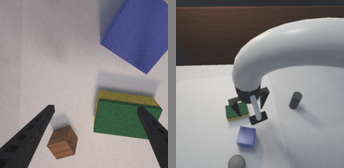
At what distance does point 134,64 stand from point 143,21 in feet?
0.126

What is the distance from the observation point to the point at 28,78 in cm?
20.5

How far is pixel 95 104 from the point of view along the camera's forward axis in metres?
0.210

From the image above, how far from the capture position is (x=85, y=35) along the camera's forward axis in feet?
0.554

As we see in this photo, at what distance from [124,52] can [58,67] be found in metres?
0.106

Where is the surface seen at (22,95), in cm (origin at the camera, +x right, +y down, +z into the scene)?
(-9.9, 1.9, 21.9)

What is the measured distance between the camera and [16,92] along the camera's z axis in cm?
21.9

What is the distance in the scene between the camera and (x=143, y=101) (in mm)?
177

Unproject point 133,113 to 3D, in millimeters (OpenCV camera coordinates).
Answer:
(69, 40, 171)

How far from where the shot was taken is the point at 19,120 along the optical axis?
0.242 metres

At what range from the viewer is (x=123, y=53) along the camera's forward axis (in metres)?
0.118

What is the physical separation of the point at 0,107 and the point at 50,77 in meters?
0.111

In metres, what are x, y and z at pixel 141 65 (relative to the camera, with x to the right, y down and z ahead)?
(0.057, -0.018, 0.120)

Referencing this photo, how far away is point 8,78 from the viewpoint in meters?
0.209

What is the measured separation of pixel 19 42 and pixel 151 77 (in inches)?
7.63

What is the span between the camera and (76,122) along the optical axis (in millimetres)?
230
